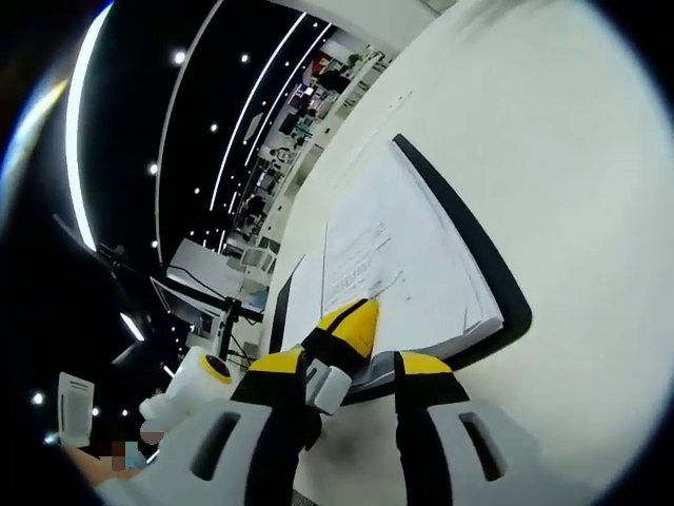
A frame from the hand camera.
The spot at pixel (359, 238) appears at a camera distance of 25.7 centimeters.
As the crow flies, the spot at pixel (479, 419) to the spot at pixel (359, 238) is 22.3 centimeters.
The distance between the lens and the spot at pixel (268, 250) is 320.7 centimeters.
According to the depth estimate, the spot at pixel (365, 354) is 15.0 centimeters from the camera.
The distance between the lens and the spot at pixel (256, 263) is 336.3 centimeters.
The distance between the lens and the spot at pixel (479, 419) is 4.9 centimeters.
